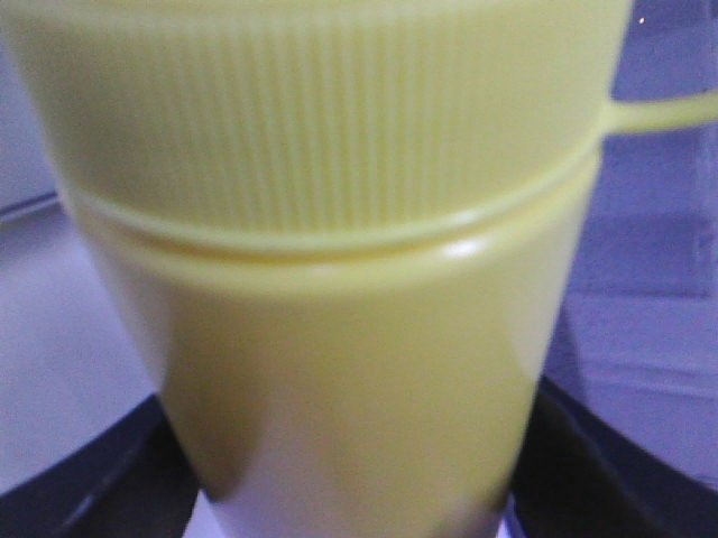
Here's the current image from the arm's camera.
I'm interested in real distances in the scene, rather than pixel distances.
How far is the point at <192, 340> from the point at <632, 448>? Roughly is fine.
6 centimeters
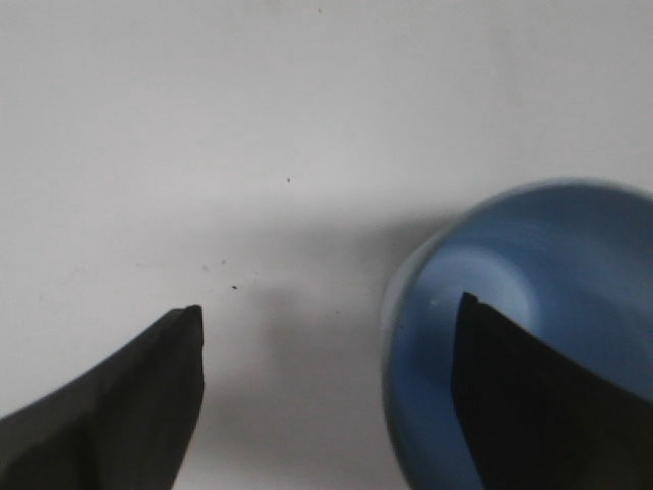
How far is the point at <248, 253> from the point at <498, 279>? Roughly is fine.
9 centimeters
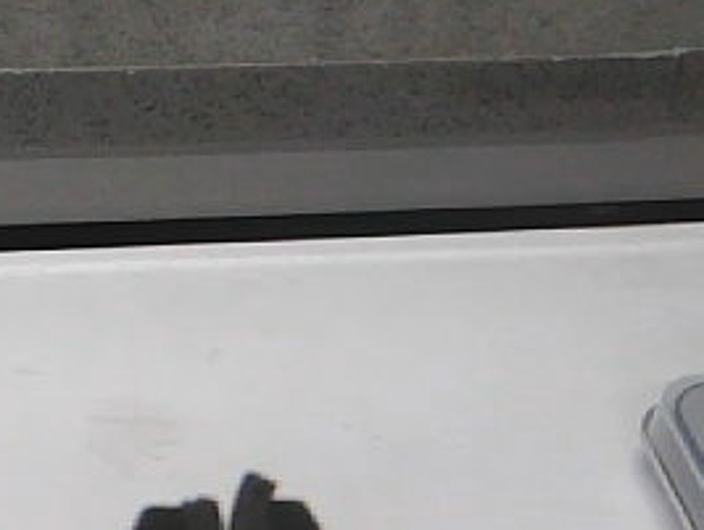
How far is the point at <228, 85> from the point at <235, 333>? Roughly is fine.
11 centimeters
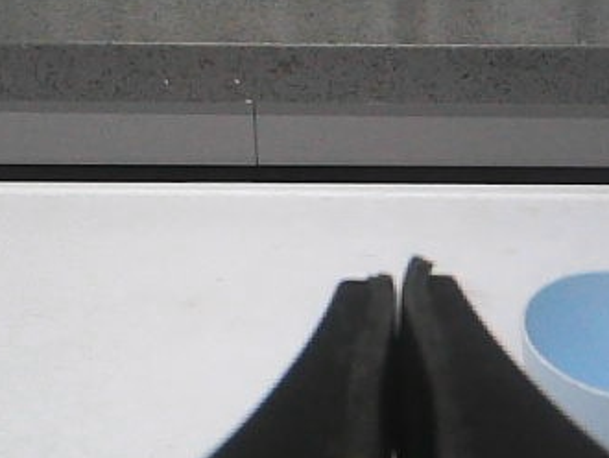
How far is the point at <567, 122> from the point at <6, 397>? Roughly is fine.
36 centimeters
